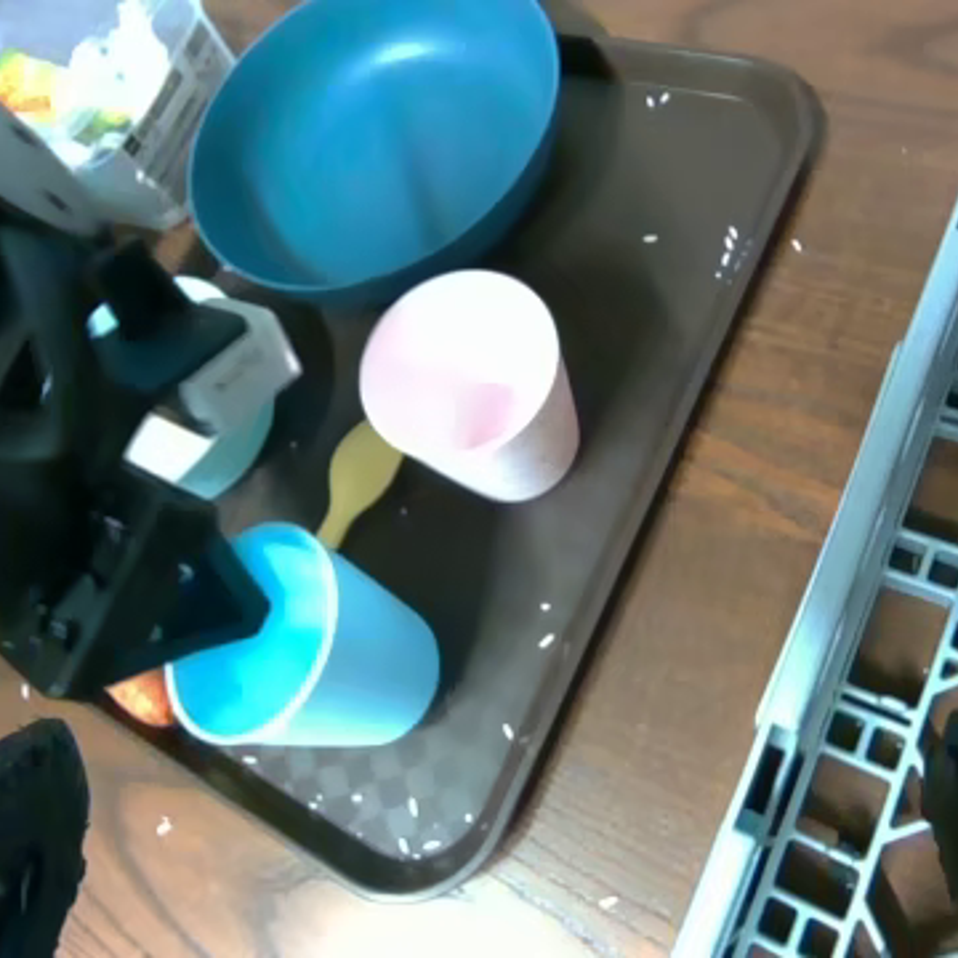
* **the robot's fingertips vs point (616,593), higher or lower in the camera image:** Lower.
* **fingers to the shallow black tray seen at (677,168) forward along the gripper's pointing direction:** 369 millimetres.
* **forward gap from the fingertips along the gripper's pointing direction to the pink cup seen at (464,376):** 269 millimetres.
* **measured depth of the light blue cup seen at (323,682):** 271 millimetres.
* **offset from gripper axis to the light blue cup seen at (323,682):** Left by 53 millimetres; down by 101 millimetres.
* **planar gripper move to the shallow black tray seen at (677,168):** Right by 88 millimetres; up by 33 millimetres.
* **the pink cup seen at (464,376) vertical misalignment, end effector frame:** Down by 40 millimetres.
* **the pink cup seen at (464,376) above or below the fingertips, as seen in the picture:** Above.
